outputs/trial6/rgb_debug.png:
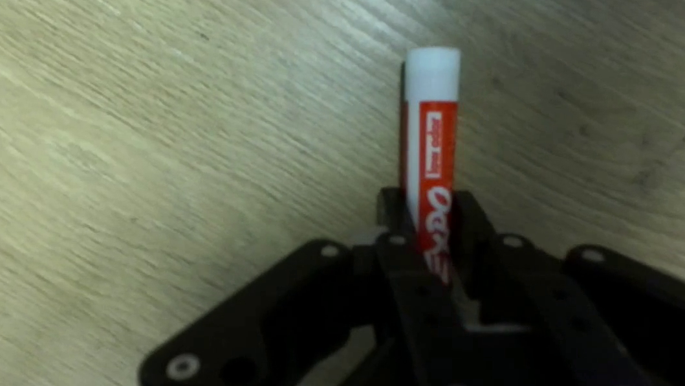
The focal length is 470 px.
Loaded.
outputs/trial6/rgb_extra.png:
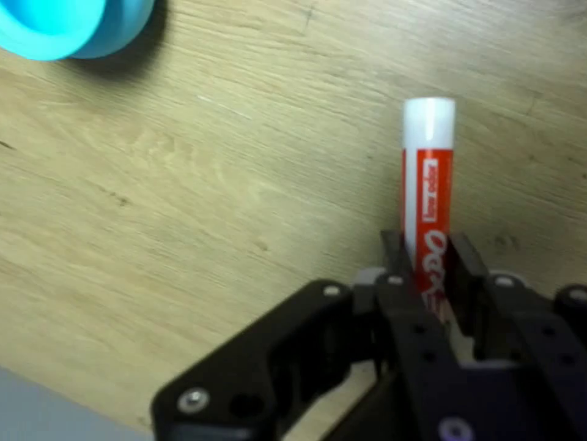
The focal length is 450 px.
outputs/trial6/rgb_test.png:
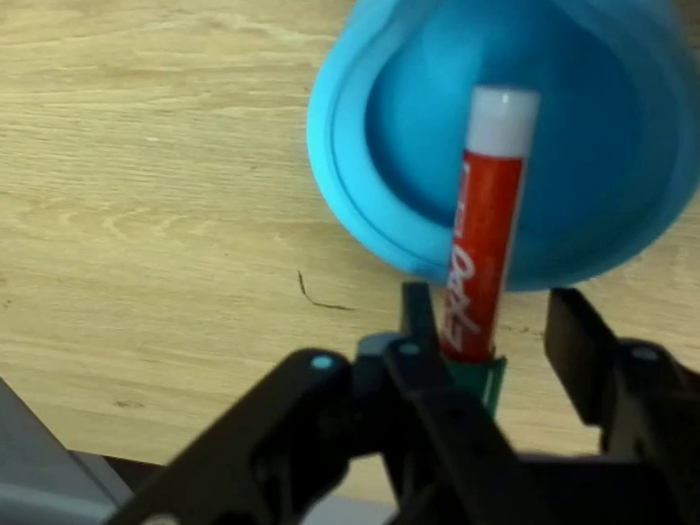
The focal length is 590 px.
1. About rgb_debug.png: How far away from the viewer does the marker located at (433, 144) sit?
15.6 cm or so.
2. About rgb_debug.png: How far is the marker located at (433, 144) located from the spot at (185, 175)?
roughly 9.3 cm
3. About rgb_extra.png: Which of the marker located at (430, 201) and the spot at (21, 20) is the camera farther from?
The spot at (21, 20) is more distant.
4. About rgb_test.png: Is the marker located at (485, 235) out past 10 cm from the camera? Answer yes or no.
Yes
